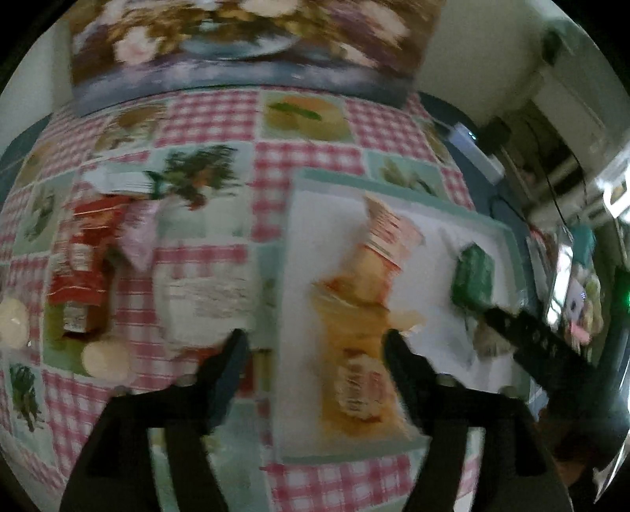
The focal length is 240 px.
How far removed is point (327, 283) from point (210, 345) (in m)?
0.093

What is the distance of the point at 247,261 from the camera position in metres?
0.189

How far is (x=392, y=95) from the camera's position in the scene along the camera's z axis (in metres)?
0.298

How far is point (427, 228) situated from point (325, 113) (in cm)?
19.7

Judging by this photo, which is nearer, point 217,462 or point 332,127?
point 217,462

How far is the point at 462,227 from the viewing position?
0.819ft

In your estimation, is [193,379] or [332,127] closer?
[193,379]

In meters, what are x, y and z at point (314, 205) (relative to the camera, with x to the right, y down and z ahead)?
(0.001, -0.059, 0.213)

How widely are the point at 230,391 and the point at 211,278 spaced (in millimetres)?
99

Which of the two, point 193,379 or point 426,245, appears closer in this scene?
point 193,379

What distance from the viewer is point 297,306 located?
0.597ft

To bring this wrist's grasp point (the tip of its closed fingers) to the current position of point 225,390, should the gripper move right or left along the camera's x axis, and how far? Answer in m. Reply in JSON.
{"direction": "left", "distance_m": 0.033}

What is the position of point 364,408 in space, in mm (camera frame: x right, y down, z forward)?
(31, 83, 126)

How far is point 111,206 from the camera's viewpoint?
0.126 meters

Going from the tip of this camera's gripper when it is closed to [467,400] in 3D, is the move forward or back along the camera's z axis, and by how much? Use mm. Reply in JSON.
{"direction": "back", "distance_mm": 71}

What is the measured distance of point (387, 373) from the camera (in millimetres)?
129

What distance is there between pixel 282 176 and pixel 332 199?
0.177 feet

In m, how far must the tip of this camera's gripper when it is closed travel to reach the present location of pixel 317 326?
0.050

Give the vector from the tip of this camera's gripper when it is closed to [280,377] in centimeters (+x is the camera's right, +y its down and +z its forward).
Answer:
(-2.4, 4.3, 3.2)

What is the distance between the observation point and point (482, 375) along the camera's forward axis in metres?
0.194

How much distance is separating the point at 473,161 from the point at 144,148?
485mm

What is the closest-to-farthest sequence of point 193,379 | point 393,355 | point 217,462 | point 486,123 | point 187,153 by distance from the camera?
point 193,379, point 393,355, point 217,462, point 187,153, point 486,123

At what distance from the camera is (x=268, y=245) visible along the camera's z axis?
197 mm

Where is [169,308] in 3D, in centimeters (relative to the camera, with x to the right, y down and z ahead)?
(-10.1, 2.7, 14.6)

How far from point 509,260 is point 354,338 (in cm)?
26.2

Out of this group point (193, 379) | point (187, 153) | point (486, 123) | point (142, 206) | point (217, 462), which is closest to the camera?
point (193, 379)

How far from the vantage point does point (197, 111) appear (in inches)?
9.18
